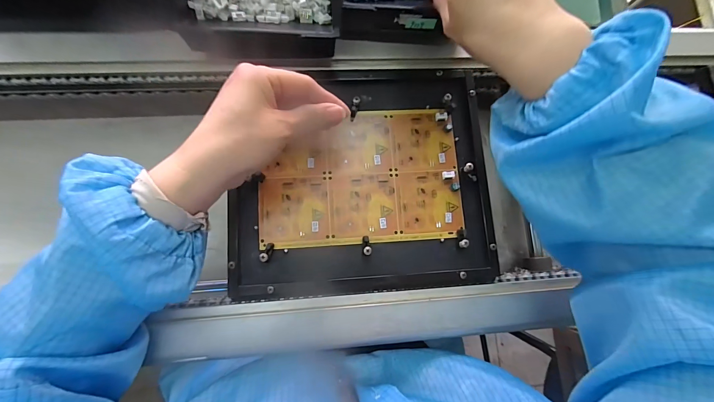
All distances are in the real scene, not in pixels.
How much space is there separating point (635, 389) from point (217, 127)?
0.316 meters

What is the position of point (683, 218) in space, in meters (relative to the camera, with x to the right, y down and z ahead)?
(0.186, 0.010, 0.177)

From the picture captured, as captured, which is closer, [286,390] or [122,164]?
[122,164]

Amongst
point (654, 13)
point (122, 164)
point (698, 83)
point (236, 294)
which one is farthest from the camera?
point (698, 83)

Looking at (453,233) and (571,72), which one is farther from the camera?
(453,233)

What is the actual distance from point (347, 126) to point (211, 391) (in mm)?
280

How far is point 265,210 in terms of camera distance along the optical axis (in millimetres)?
316

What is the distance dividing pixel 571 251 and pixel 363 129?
8.86 inches

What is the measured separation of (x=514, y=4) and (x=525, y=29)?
0.060 ft

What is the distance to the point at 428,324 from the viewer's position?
31.3 centimetres

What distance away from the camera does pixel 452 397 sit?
0.886 feet

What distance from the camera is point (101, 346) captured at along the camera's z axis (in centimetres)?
22.1

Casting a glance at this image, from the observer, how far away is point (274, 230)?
31.4cm

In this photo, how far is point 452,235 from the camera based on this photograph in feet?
1.070

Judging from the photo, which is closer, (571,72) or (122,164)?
(571,72)

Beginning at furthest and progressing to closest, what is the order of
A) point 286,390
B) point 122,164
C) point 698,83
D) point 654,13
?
point 698,83
point 286,390
point 122,164
point 654,13

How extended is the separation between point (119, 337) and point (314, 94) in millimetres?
237

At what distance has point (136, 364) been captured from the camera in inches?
9.87

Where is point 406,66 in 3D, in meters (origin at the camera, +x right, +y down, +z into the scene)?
(0.056, -0.154, 0.355)

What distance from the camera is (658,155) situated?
0.185 m

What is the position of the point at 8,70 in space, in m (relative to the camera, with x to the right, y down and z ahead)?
(-0.351, -0.131, 0.313)

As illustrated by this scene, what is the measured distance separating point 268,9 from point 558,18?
24.8 centimetres

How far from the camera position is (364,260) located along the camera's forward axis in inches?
12.41
